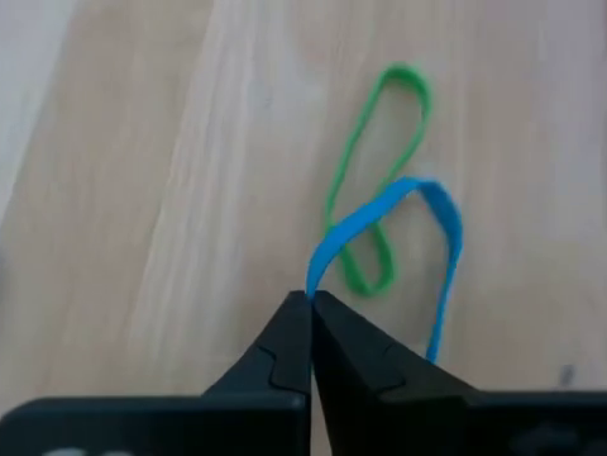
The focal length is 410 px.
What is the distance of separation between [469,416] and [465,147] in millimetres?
114

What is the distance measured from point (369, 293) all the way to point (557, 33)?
0.115 m

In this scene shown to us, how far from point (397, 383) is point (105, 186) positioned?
10.0cm

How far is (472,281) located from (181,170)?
93 mm

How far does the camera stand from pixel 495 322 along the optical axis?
0.401ft

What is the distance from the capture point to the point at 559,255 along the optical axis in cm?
13.0

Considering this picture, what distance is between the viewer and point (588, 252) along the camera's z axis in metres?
0.131

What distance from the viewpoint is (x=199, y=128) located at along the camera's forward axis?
0.127 m

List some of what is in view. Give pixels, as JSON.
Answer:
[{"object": "blue rubber band", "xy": [415, 253]}]

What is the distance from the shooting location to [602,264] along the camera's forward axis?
130 mm

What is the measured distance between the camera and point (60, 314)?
4.27 inches

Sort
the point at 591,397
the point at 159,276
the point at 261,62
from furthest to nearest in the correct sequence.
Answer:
the point at 261,62 > the point at 159,276 > the point at 591,397

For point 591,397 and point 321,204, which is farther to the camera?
point 321,204

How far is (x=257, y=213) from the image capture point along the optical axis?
4.81 inches

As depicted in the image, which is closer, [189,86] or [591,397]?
[591,397]

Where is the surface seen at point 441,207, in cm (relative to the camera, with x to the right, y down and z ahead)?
(4.2, -0.6, 12.9)

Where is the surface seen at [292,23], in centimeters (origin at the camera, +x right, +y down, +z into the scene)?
(-0.4, -7.0, 14.0)

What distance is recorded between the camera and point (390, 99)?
5.38 inches
